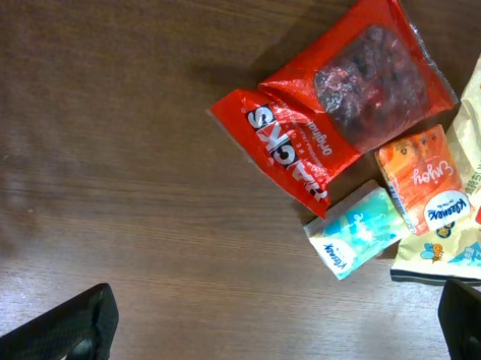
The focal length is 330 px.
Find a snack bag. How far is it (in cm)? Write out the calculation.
Pixel: (362, 85)
Edge pixels: (260, 167), (416, 34)
Apparent span = √((416 − 260)² + (167 − 34)²) = 205 px
Physical span ≈ 14.9 cm
Depth = focal length × physical span / apparent span = 330 × 14.9 / 205 = 24.0 cm
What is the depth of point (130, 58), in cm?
24.0
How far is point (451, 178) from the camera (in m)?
0.25
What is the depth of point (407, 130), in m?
0.28
